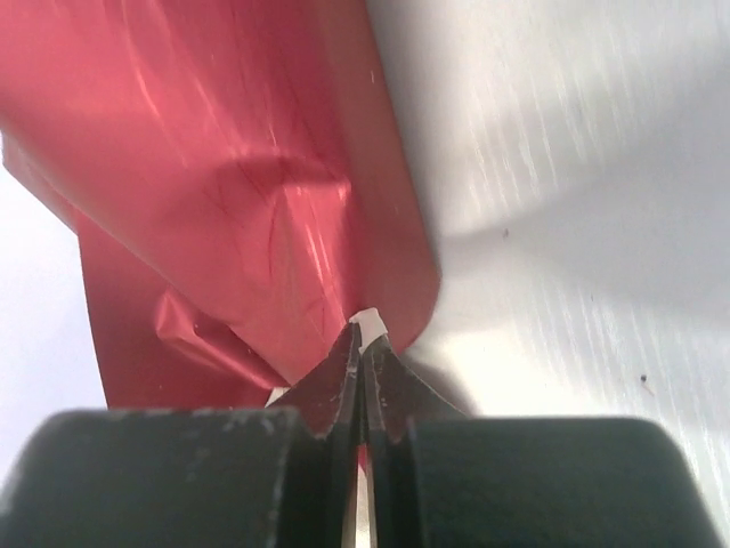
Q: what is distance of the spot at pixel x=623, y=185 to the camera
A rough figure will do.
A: Approx. 14 cm.
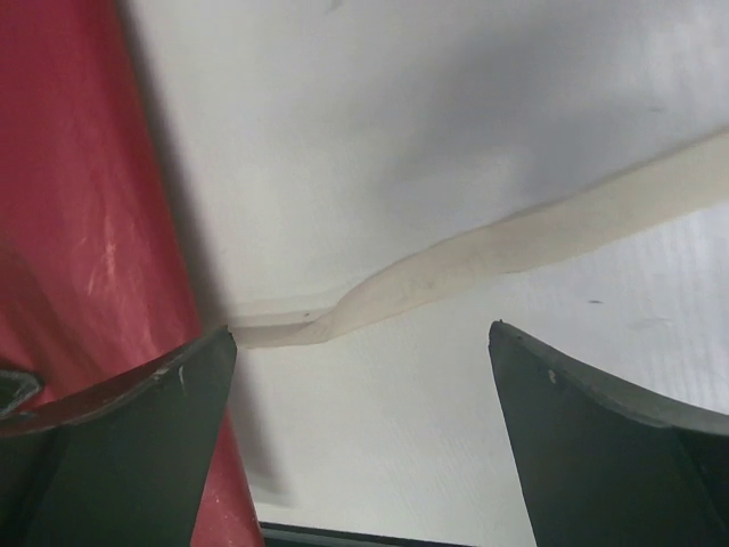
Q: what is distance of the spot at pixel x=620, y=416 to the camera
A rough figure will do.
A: Approx. 7 cm.
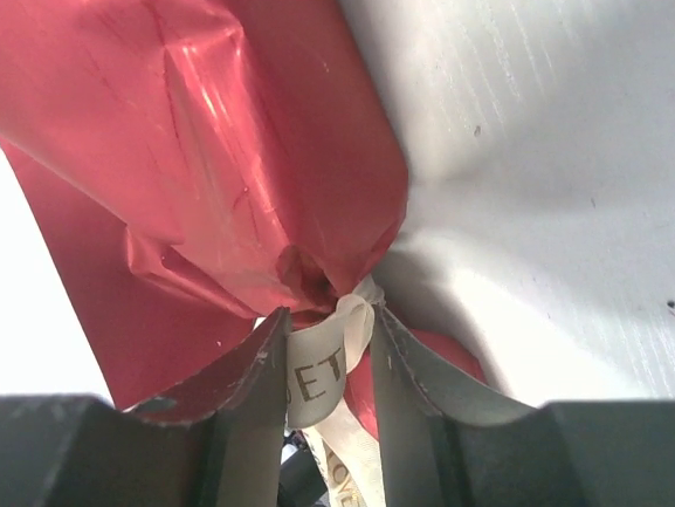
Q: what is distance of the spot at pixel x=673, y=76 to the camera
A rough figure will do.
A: Approx. 10 cm.
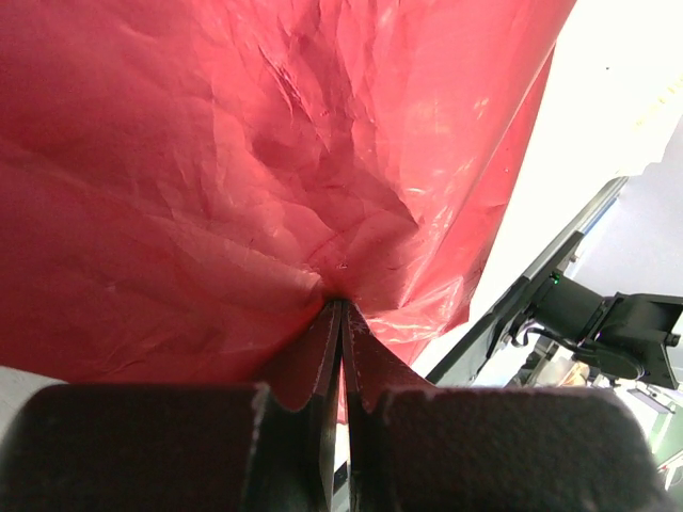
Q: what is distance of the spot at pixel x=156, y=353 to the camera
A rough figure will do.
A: Approx. 11 cm.
